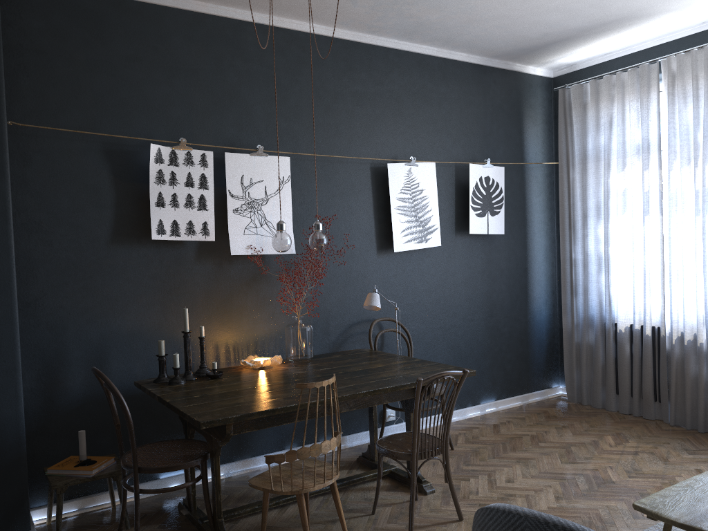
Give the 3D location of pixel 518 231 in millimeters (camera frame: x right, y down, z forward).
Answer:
(1456, -384, 5436)

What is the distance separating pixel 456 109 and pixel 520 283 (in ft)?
5.36

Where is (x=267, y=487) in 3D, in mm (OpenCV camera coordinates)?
(-390, 953, 2759)

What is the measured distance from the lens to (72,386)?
3459 millimetres

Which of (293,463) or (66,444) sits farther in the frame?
(66,444)

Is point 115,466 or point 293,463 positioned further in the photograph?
point 115,466

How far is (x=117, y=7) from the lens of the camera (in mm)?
3568

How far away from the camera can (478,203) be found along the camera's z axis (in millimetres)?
5020

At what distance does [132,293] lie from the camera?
3.63 m

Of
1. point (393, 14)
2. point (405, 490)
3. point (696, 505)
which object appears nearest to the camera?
point (696, 505)

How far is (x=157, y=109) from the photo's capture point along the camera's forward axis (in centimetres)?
370

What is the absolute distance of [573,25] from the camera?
4.45 metres

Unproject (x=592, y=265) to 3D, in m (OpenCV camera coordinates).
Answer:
(2.04, -0.08, 5.24)

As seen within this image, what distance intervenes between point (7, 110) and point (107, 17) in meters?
0.79

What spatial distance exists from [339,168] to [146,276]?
5.14 ft

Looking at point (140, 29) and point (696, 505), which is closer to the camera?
point (696, 505)

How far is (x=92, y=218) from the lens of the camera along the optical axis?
351cm

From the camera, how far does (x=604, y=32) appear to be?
464 centimetres

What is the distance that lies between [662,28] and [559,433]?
313cm

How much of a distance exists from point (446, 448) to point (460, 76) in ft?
10.4

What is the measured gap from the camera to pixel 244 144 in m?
4.01

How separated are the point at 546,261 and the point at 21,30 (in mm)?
4431

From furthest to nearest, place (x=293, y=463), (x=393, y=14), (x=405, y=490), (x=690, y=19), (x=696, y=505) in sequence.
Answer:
(x=690, y=19)
(x=393, y=14)
(x=405, y=490)
(x=293, y=463)
(x=696, y=505)
